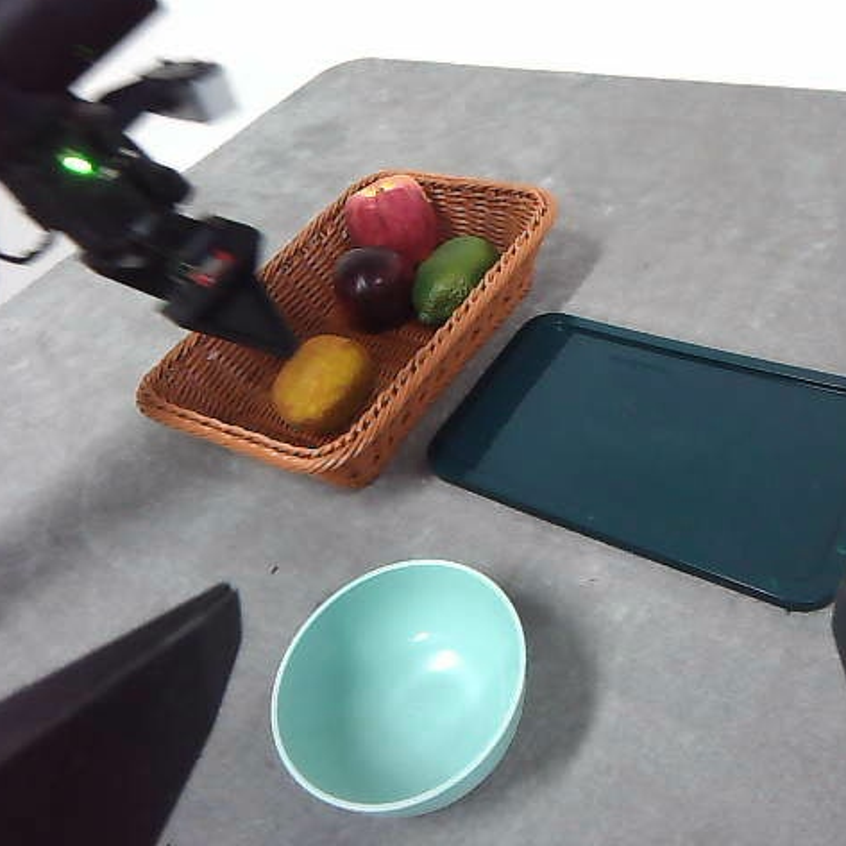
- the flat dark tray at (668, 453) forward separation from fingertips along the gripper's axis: 13.5 in
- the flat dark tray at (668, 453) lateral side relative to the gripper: right
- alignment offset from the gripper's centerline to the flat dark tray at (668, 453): 3.1 in to the right, 5.0 in down
